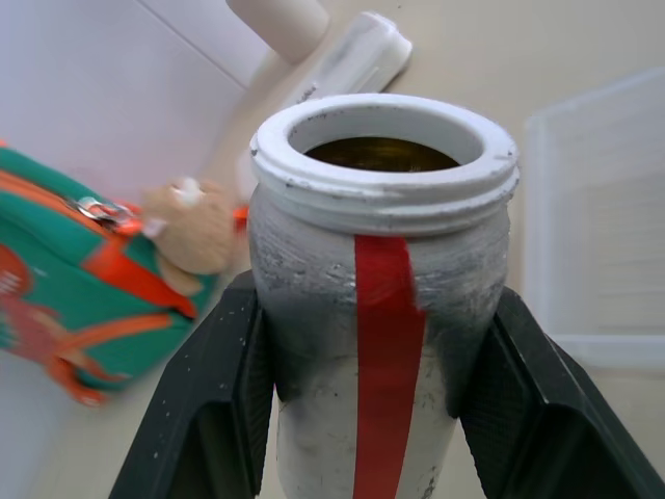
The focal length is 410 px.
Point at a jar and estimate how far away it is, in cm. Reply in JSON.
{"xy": [379, 224], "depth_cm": 5.4}
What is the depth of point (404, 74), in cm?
37.2
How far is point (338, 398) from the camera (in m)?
0.068
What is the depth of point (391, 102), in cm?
7.0
